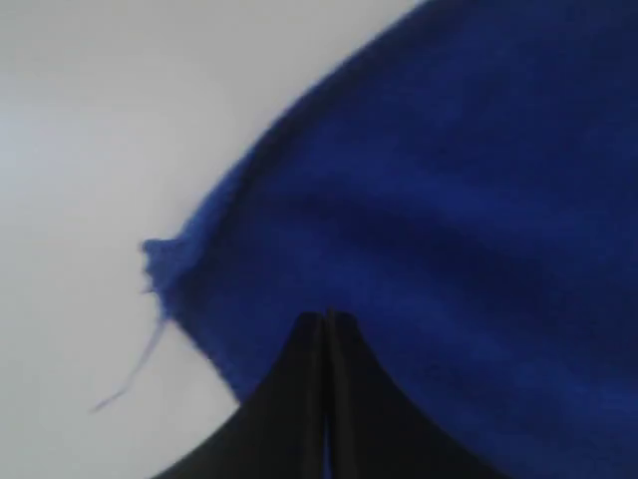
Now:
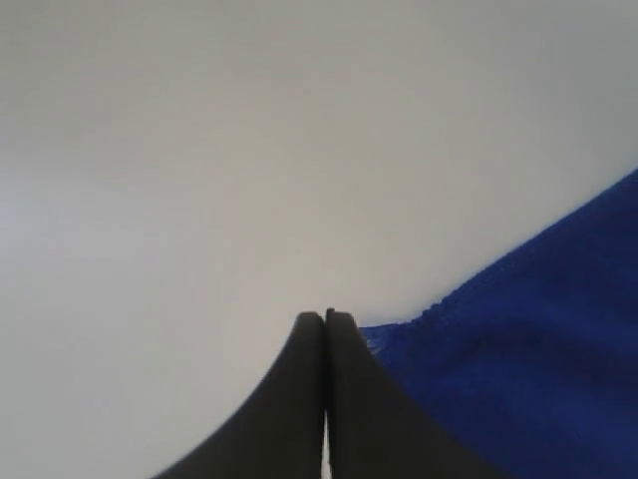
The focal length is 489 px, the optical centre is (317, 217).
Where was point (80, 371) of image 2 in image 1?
out of view
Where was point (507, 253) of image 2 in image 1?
[333, 79]
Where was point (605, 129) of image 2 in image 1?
out of view
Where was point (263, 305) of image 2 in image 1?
[57, 171]
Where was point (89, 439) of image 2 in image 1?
out of view
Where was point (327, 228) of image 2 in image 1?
[123, 66]
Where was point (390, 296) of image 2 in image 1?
[199, 149]
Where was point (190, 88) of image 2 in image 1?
out of view
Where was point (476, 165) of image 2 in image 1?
out of view
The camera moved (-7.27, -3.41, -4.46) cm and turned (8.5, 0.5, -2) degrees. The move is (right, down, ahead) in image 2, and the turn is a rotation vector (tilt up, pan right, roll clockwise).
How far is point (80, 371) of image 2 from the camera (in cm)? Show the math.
Match in image 1: out of view, so can't triangulate
Depth ≈ 24.9 cm
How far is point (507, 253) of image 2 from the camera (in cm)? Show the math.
Match in image 1: (333, 79)
Lens distortion: small
Without the rotation = (333, 79) rotated by (-8.5, -0.5, 2) degrees = (332, 155)
Shift in x = 332 - 507 = -175 px
Pixels from centre = 332 - 317 = 15 px
Depth = (focal length · move right - pixels from centre · move ahead) / shift = (489 · (-7.27) - 15 · (-4.46)) / (-175) = (-3555.03 - (-66.9)) / (-175) = -3488.13 / (-175) = 19.9 cm
